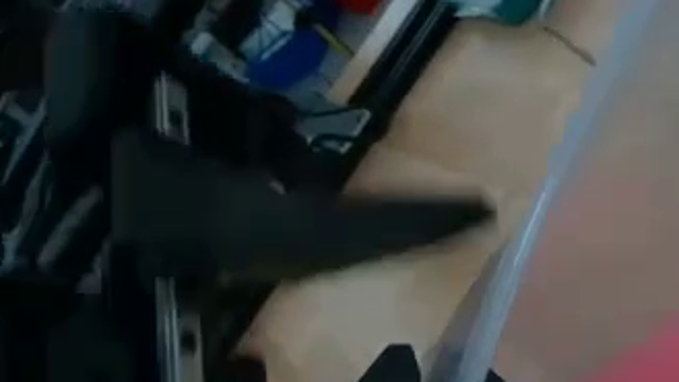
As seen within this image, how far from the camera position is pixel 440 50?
2.292 ft

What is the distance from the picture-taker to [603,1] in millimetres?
536

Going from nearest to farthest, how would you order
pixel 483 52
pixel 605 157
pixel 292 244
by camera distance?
pixel 292 244 → pixel 605 157 → pixel 483 52

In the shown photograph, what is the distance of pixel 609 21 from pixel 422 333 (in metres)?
0.27

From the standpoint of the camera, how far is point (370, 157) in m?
0.68

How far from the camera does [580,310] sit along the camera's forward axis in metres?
0.38

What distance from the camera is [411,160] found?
0.62 m

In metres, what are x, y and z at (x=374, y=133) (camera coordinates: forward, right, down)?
(0.697, 0.036, -0.058)

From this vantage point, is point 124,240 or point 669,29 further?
point 669,29

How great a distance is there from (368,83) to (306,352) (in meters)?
0.31

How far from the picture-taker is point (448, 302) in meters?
0.47

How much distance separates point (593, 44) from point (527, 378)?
0.27 meters

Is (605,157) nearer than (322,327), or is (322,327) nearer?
(605,157)

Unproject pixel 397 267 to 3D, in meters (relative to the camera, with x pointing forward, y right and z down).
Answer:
(0.546, 0.047, 0.063)

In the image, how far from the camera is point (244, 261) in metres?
0.15

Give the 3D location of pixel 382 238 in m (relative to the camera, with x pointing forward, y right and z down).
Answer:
(0.149, 0.010, 0.011)

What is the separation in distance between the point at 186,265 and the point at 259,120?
2.94 inches

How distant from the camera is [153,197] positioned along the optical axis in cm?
15.5

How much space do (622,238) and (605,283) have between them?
31 millimetres

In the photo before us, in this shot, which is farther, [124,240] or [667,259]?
[667,259]

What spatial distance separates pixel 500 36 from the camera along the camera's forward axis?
62.2 cm

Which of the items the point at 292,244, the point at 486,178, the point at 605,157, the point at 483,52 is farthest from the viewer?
the point at 483,52

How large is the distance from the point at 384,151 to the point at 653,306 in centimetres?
35.9
